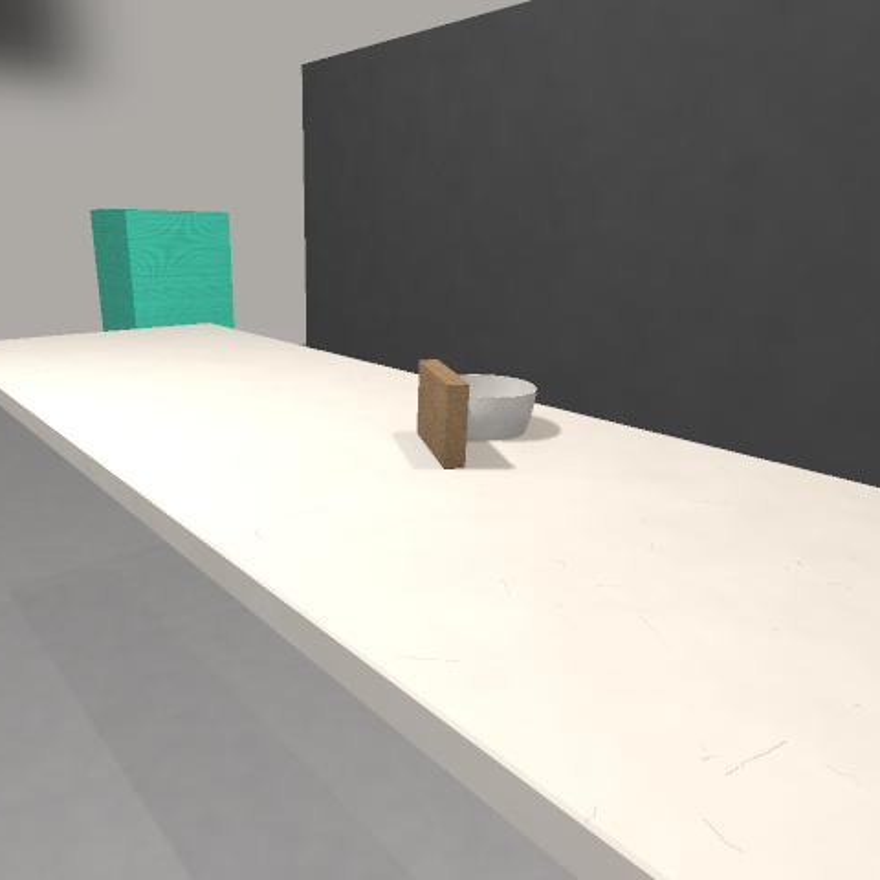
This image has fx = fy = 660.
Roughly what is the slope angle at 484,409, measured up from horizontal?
roughly 84°
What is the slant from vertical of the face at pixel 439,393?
roughly 0°
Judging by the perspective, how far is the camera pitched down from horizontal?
roughly 18°
